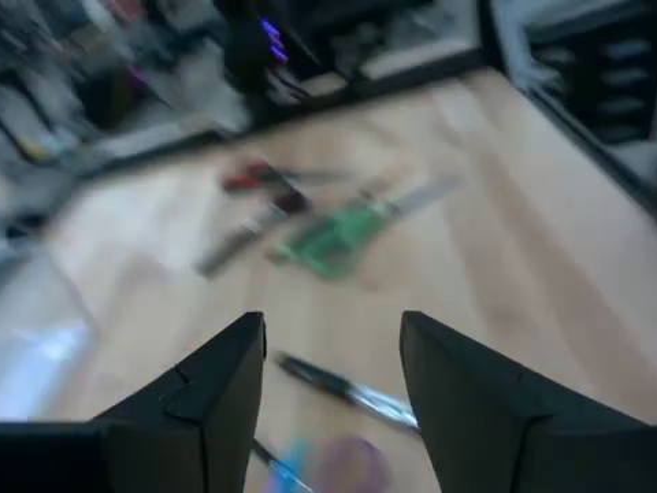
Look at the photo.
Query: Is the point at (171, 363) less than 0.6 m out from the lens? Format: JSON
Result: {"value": true}
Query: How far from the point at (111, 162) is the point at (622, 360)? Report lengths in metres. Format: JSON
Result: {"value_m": 0.831}
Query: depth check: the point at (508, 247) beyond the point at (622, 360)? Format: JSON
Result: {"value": true}
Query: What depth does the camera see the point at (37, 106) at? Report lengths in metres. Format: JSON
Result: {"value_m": 4.054}
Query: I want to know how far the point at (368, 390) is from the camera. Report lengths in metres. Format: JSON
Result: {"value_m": 0.291}
